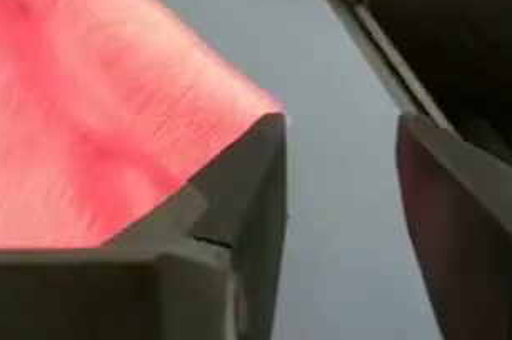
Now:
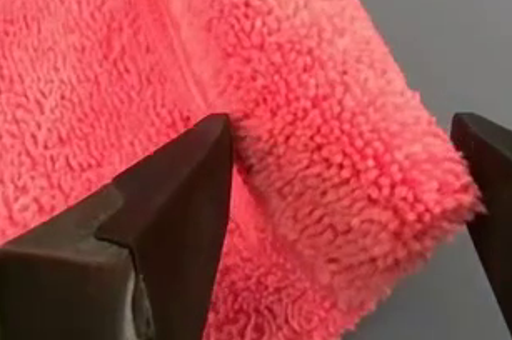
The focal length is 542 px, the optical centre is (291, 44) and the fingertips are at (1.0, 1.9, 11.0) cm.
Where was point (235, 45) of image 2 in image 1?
[129, 76]
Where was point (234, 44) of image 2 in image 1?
[127, 75]
